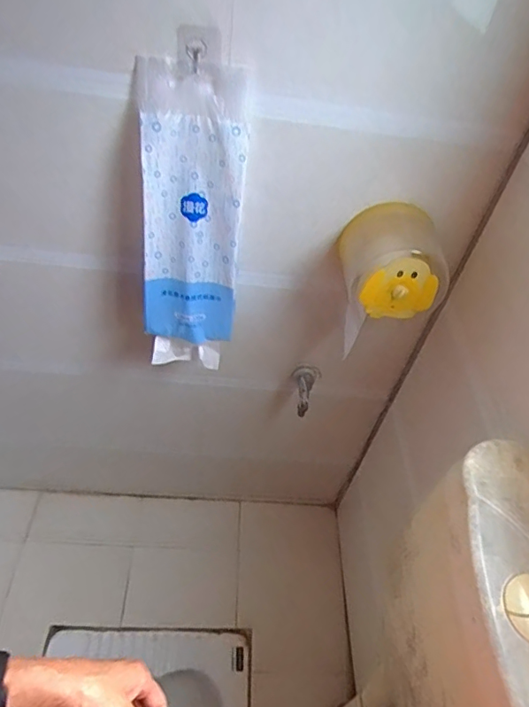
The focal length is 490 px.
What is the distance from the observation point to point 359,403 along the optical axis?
1.24 metres

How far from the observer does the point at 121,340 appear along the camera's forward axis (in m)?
1.13

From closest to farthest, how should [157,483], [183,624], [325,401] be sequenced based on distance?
[325,401], [183,624], [157,483]

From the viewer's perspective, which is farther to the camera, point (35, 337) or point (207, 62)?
point (35, 337)

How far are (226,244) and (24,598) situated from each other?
124.6 centimetres

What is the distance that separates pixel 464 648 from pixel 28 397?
43.40 inches

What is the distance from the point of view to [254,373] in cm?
115.7

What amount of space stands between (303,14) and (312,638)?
4.753ft

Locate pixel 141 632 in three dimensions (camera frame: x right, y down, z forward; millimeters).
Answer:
(-332, 754, 1337)

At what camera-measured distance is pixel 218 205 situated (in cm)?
77.3

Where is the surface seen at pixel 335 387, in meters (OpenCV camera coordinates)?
(0.171, 0.082, 1.183)

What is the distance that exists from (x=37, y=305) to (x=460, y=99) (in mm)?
852

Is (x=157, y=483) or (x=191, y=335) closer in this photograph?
(x=191, y=335)

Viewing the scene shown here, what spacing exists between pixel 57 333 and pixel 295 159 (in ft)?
2.17

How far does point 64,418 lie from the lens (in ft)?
4.39

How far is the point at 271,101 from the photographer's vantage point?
686mm

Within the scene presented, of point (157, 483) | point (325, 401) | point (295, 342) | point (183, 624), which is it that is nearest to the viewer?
point (295, 342)

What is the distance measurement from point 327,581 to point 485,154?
1.25 m

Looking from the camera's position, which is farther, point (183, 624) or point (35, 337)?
point (183, 624)

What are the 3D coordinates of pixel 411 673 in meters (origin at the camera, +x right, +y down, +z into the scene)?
(0.201, 0.437, 0.673)

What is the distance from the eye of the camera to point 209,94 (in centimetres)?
68.4

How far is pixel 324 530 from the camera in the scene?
5.284 ft

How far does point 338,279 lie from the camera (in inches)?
36.07
